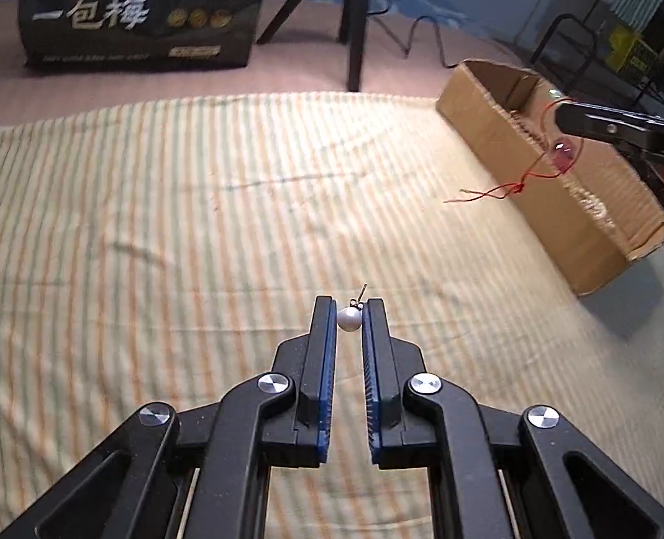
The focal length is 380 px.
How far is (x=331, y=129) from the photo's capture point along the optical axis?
0.30m

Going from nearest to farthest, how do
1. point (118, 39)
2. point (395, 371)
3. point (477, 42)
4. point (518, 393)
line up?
point (395, 371) < point (518, 393) < point (118, 39) < point (477, 42)

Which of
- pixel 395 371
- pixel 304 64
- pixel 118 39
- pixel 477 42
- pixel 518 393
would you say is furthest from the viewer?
pixel 477 42

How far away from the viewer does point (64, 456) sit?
0.13 metres

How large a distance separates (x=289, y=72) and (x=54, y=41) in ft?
0.79

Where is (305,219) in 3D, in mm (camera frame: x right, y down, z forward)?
(-17, -32, 249)

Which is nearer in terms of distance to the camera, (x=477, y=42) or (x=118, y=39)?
(x=118, y=39)

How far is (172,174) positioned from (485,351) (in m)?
0.24

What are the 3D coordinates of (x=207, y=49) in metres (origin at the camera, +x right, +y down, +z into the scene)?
(-0.118, -0.198, 0.296)

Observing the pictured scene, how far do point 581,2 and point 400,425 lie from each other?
104.53 inches

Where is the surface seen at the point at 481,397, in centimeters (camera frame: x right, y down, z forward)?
(9.0, 8.2, 21.5)

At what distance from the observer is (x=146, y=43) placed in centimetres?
26.6

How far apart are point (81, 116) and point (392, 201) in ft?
0.83

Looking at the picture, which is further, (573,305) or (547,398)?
(573,305)

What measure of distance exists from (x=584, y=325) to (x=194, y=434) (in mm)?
311

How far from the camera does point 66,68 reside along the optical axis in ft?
0.84

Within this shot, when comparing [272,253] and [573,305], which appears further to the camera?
[573,305]

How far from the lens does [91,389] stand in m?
0.16

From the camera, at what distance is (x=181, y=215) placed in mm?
224

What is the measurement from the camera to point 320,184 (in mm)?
270

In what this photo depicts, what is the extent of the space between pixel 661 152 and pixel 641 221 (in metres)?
0.32

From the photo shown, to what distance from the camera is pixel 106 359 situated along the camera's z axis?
0.17m

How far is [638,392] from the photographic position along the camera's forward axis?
247 mm
